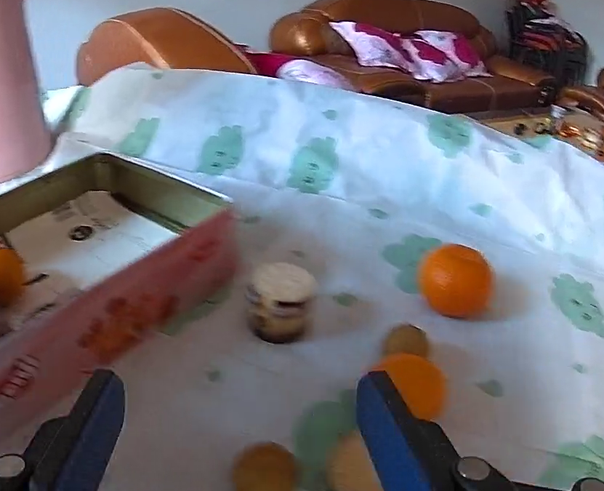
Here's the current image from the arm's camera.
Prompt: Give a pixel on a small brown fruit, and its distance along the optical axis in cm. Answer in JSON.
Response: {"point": [405, 340], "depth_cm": 20.7}

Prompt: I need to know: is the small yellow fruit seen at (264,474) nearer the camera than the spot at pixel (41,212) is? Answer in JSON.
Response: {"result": true}

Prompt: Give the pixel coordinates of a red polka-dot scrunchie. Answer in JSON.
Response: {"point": null}

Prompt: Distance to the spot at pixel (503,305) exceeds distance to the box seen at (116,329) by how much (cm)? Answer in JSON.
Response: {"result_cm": 6.2}

